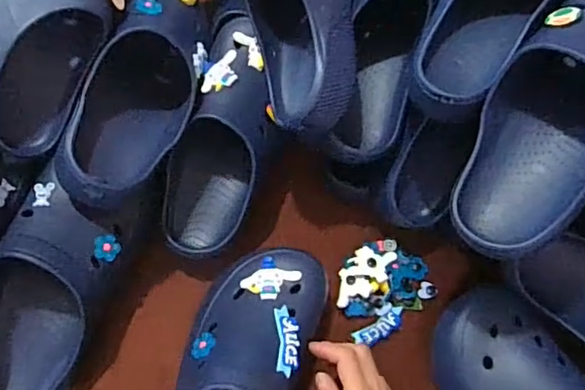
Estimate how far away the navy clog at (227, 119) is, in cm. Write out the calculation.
Opposite edges: (252, 27), (173, 251)
Real size ≈ 24.6 cm
Size in the image = sqrt((252 - 173)^2 + (251 - 27)^2) = 238 px
Focal length ≈ 540 px
Distance from the camera = focal length * real size / size in the image = 540 * 24.6 / 238 = 55.8 cm
